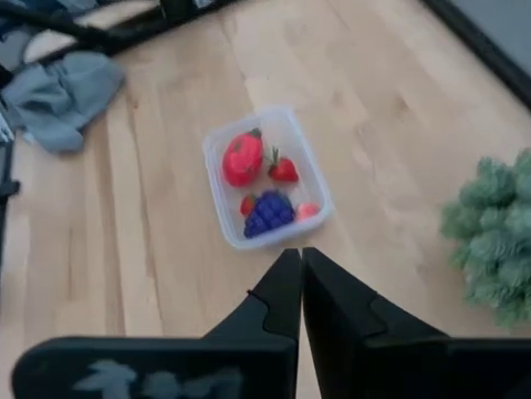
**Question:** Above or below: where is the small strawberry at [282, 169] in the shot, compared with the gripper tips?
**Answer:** In the shot, the small strawberry at [282, 169] is above the gripper tips.

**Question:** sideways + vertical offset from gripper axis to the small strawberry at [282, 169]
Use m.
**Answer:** In the tool frame, pointing the fingers straight at the small strawberry at [282, 169] calls for a shift of 0.01 m right and 0.06 m down.

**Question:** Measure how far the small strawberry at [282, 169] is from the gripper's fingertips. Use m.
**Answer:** The small strawberry at [282, 169] lies roughly 0.33 m from the fingertips.

